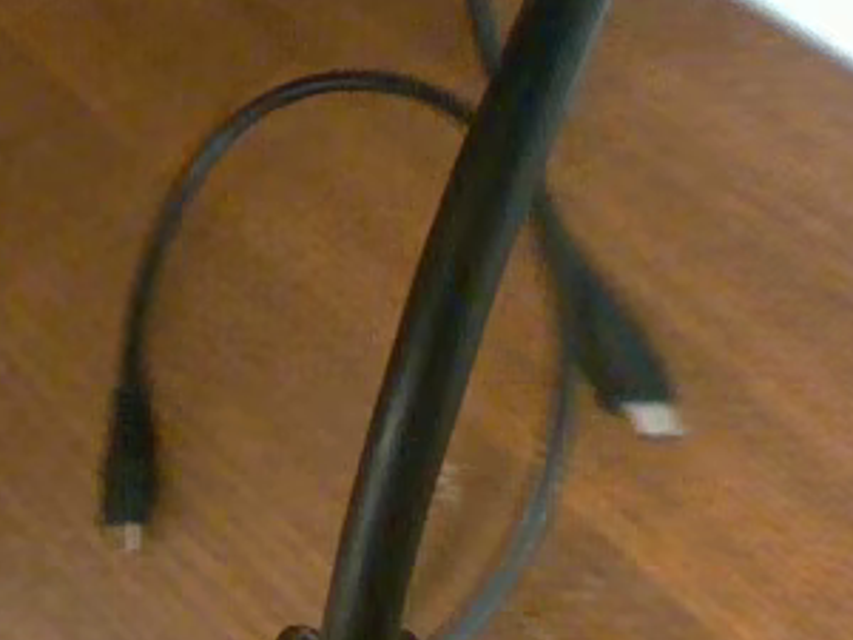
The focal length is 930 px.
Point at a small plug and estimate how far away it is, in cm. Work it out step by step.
Pixel: (132, 476)
Opposite edges: (130, 382), (130, 550)
Size in pixels = 550 - 382 = 168 px
Physical size ≈ 4.9 cm
Distance from the camera = focal length · physical size / size in pixels = 930 · 4.9 / 168 = 27.1 cm
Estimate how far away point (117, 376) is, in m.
0.278
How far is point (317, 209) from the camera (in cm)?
28.2
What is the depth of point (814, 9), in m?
0.256
